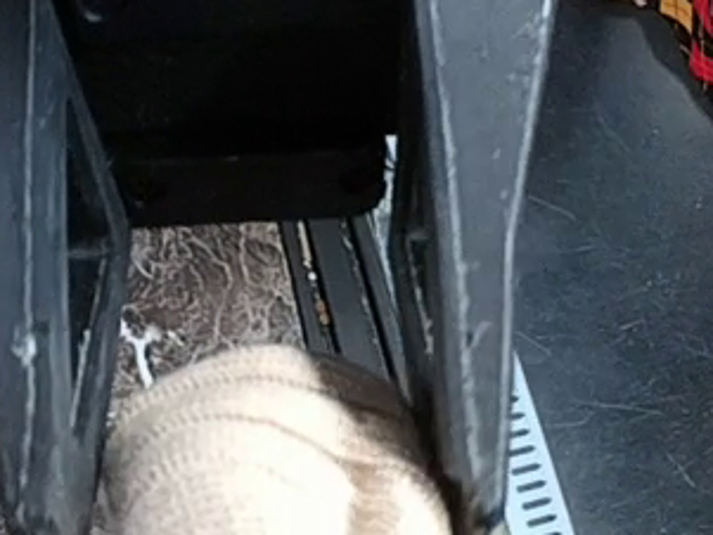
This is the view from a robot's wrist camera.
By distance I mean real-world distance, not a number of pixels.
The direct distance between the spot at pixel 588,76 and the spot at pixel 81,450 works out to 24.3 in.
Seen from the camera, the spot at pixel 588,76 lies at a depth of 25.2 in.
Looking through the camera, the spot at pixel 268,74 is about 5.1 in away.
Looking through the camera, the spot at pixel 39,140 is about 3.7 in away.
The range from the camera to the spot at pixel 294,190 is 5.9 in.
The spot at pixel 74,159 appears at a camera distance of 4.7 in.
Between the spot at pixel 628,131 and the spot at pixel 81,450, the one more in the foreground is the spot at pixel 81,450.
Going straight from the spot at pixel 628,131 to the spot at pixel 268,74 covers 21.2 in.
